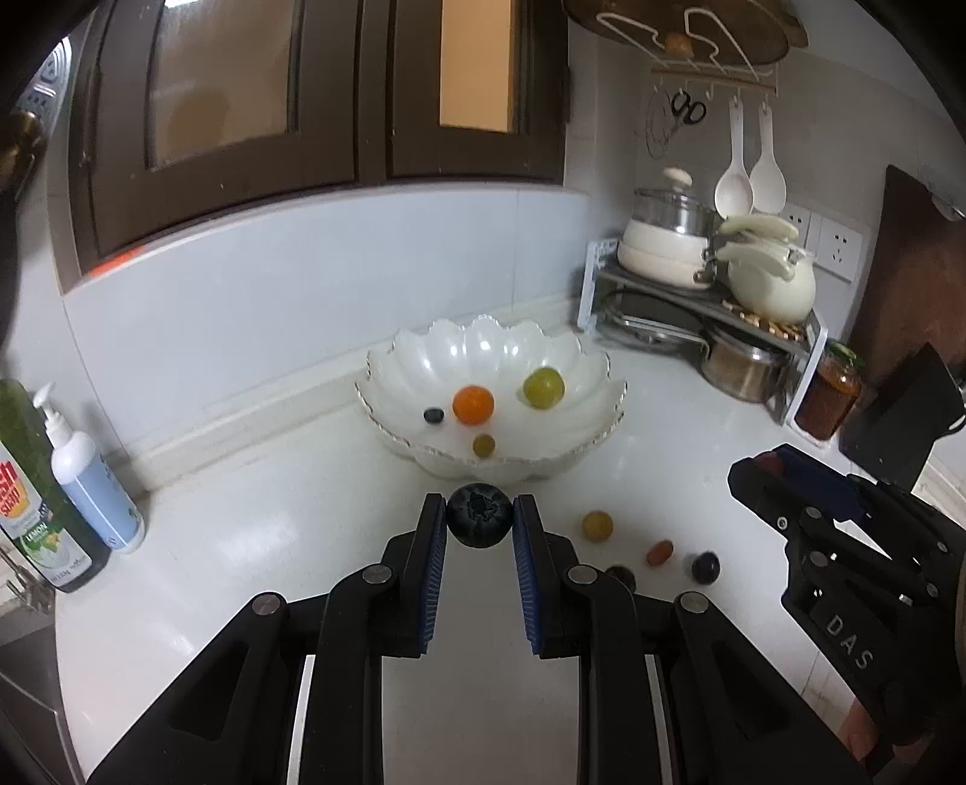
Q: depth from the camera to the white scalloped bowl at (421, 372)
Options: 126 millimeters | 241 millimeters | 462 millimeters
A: 462 millimeters
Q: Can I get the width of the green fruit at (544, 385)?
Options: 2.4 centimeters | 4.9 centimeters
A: 4.9 centimeters
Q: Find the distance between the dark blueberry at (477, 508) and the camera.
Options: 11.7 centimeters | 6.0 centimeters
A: 11.7 centimeters
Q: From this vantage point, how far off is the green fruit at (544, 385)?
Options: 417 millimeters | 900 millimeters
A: 417 millimeters
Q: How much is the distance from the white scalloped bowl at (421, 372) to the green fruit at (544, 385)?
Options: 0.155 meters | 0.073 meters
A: 0.155 meters
